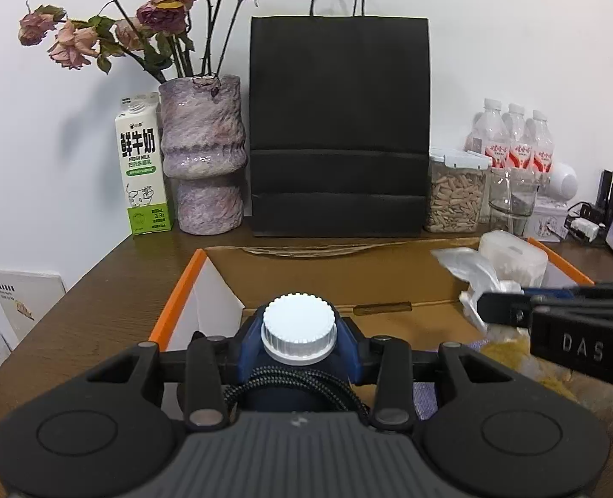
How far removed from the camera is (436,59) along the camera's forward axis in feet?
1.517

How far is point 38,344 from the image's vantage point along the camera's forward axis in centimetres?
23.3

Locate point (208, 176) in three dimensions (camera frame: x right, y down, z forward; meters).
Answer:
(-0.141, -0.105, 0.436)

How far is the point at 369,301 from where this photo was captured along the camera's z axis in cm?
30.1

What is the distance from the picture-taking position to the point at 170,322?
0.175 metres

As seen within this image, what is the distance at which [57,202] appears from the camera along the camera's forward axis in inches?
23.03

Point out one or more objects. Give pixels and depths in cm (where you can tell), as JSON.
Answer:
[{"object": "ribbed white cap", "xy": [299, 329]}, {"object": "orange cardboard box", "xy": [178, 291], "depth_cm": 20.1}, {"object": "braided cord", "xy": [290, 380]}]

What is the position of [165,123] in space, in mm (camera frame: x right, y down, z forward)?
(-208, -186, 412)

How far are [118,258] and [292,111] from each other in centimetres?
33.3

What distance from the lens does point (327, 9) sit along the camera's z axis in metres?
0.433

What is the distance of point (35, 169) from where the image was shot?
21.61 inches

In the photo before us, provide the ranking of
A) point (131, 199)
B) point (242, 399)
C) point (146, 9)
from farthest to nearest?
point (131, 199) > point (146, 9) > point (242, 399)

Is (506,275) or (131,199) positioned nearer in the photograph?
(506,275)

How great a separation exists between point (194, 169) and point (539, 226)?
571 mm

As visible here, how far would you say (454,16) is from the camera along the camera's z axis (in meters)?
0.420

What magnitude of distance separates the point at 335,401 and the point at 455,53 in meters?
0.588

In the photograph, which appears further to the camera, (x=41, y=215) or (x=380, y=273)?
(x=41, y=215)

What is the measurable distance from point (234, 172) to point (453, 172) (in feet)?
1.106
